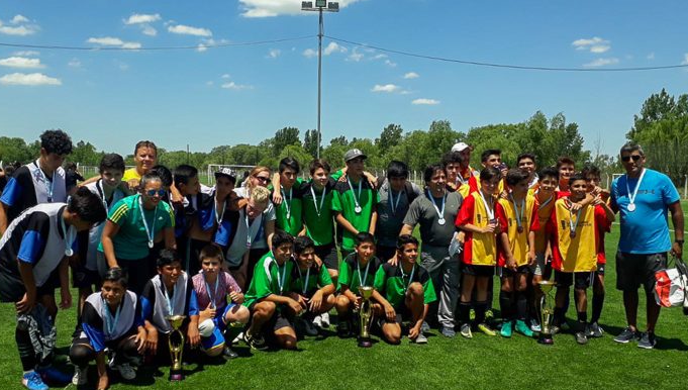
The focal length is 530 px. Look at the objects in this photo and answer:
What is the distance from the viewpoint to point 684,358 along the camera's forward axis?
5.04 meters

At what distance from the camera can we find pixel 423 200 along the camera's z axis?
5.61 m

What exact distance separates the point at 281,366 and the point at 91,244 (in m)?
2.04

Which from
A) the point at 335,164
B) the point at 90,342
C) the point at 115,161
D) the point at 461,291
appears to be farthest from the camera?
the point at 335,164

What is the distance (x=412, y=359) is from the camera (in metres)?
4.91

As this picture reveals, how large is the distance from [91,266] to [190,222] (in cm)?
96

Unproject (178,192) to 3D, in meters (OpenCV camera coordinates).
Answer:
(-1.58, -0.02, 4.99)

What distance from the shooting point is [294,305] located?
17.0ft

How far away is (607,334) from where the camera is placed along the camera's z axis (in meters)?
5.81

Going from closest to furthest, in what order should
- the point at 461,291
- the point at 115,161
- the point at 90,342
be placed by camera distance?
the point at 90,342 → the point at 115,161 → the point at 461,291

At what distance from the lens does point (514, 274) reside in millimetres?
5677

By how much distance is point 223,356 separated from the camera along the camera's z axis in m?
4.90

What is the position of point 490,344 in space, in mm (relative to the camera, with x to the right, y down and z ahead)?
(1499, 1527, 5408)

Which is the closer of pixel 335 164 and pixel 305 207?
pixel 305 207

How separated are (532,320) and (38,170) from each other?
203 inches

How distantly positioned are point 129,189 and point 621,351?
199 inches

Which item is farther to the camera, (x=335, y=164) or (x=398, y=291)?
(x=335, y=164)

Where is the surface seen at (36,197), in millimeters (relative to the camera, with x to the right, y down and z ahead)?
(-2614, 22, 4416)

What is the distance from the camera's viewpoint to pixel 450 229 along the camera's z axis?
18.2 ft

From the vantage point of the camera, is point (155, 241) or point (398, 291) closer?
point (155, 241)

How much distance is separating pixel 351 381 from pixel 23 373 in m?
2.66

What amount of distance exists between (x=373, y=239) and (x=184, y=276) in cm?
194

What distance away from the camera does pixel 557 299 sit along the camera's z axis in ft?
19.2
